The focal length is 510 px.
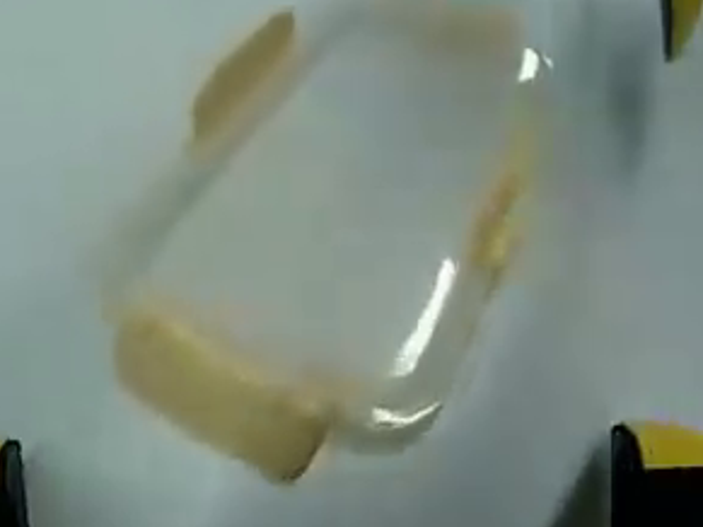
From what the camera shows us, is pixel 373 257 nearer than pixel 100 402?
No

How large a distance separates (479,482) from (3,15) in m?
0.340

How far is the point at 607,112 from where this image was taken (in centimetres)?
19.6

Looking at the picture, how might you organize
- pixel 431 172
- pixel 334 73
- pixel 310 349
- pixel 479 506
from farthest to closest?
pixel 334 73
pixel 431 172
pixel 310 349
pixel 479 506

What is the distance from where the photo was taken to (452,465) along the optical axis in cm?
12.6

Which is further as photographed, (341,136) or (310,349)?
(341,136)

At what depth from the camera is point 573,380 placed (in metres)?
0.138

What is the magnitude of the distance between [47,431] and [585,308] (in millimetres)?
166

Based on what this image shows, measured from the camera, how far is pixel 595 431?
13.0cm

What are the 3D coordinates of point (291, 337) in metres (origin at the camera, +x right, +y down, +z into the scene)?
(-0.017, 0.021, 0.143)

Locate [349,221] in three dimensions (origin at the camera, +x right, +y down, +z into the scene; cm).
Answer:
(-0.1, -1.3, 16.4)

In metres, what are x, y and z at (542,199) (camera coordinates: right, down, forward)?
(0.067, -0.021, 0.171)

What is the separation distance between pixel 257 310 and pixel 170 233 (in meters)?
0.041

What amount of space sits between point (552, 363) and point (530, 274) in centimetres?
3.0

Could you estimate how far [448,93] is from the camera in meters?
0.196

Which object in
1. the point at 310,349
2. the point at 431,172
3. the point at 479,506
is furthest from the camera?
the point at 431,172

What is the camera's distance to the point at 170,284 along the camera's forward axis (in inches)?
5.90

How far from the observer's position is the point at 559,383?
0.138 m

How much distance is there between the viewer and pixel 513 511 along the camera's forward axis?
119 mm

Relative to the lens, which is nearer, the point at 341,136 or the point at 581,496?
the point at 581,496

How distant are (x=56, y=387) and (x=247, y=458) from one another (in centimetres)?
6.1

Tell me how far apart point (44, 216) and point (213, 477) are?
0.364 ft

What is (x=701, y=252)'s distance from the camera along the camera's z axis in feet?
0.527
